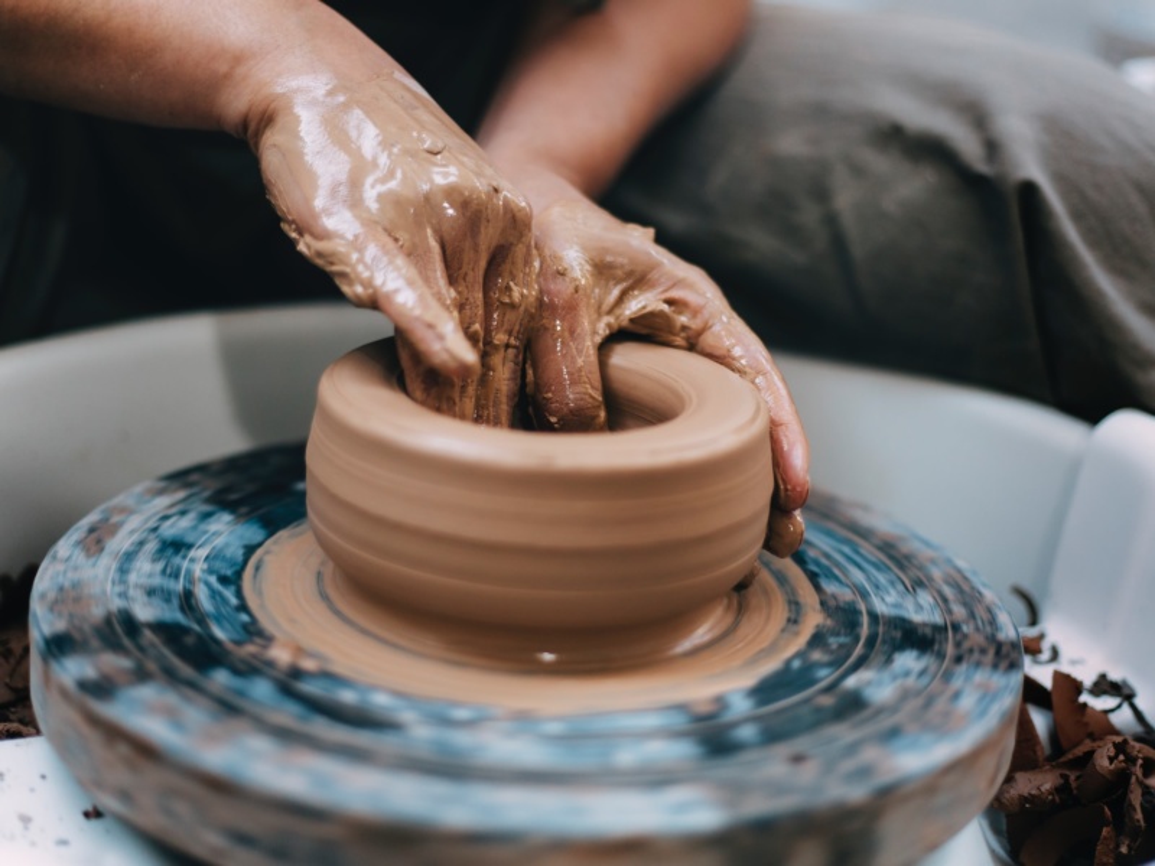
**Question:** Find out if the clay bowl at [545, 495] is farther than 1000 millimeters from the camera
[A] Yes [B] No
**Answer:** [B] No

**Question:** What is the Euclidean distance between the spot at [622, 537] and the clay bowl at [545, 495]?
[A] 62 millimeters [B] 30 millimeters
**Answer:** [B] 30 millimeters

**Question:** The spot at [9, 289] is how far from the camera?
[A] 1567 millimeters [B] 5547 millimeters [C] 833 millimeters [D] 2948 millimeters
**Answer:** [C] 833 millimeters

